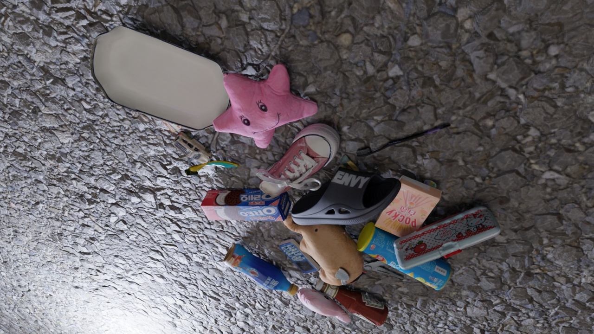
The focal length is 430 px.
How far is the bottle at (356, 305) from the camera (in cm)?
115.4
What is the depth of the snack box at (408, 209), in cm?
88.2
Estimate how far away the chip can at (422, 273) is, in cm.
97.0
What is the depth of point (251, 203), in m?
0.978
